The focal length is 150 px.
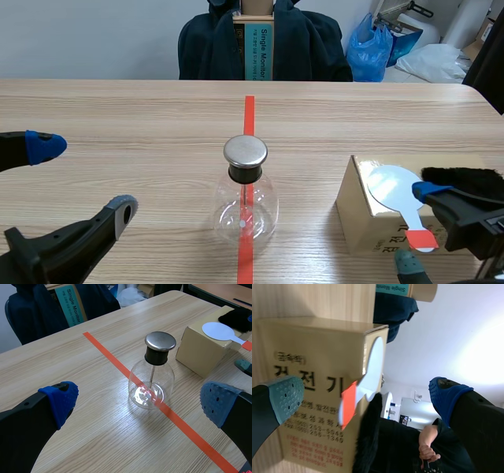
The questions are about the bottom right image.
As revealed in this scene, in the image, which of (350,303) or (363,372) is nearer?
(363,372)

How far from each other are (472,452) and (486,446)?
0.035ft

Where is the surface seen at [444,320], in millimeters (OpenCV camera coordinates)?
(492, -443, 1176)

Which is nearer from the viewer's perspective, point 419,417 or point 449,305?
point 449,305

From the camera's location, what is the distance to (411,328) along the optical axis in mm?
1338

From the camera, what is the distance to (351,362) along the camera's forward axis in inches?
5.01

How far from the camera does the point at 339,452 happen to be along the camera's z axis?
168 millimetres

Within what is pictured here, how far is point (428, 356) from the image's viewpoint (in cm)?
165.9

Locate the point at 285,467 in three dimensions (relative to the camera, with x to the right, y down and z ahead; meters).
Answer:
(-0.135, 0.127, 0.216)

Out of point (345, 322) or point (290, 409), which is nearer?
point (290, 409)

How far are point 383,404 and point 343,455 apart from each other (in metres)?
1.98

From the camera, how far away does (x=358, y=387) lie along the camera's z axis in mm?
127

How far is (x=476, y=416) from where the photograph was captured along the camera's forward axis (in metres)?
0.07

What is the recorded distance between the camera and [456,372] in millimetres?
1812

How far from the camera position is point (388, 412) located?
7.982ft

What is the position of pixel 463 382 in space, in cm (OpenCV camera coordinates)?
(107.2, 6.0, 198.0)

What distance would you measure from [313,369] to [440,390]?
4.20 inches

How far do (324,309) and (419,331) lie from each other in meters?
1.23

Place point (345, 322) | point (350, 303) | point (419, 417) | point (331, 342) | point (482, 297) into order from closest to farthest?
1. point (331, 342)
2. point (345, 322)
3. point (350, 303)
4. point (482, 297)
5. point (419, 417)

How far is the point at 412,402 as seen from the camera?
2.52 metres

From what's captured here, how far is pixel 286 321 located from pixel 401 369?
199.0 centimetres

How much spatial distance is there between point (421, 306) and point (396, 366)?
101.5 cm

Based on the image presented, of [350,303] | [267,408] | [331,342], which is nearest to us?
[267,408]
